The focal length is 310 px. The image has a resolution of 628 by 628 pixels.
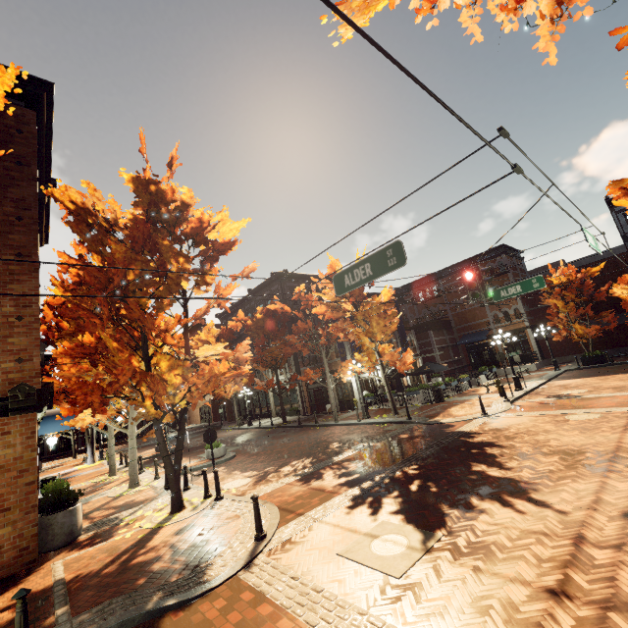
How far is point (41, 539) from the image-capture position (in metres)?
7.93

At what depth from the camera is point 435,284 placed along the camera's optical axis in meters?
37.6

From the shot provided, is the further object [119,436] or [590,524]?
[119,436]

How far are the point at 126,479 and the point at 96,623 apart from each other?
1323 centimetres

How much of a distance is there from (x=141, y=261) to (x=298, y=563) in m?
8.04

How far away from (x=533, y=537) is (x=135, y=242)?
1097 cm

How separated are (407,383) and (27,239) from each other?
91.6 ft

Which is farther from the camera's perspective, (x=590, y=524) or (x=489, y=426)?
(x=489, y=426)

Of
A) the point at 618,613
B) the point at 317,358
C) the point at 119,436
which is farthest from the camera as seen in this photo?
the point at 119,436

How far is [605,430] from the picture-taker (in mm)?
9109

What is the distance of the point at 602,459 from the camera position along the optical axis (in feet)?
23.6

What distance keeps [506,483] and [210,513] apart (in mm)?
7498

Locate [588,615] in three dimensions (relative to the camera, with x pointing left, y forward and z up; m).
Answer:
(-2.97, 3.40, -3.27)

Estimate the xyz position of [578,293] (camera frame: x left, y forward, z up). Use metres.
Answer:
(-20.29, 24.09, 1.54)

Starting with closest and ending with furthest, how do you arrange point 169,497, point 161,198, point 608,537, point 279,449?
point 608,537 < point 161,198 < point 169,497 < point 279,449

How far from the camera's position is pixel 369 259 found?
579 cm

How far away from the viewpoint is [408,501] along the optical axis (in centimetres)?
705

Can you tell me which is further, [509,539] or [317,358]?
[317,358]

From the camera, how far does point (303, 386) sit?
3020 cm

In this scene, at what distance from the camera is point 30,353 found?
27.7ft

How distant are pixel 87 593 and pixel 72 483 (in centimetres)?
1629

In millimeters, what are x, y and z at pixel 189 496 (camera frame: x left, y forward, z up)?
(4145, 10484, -6078)

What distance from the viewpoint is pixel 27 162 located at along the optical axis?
379 inches
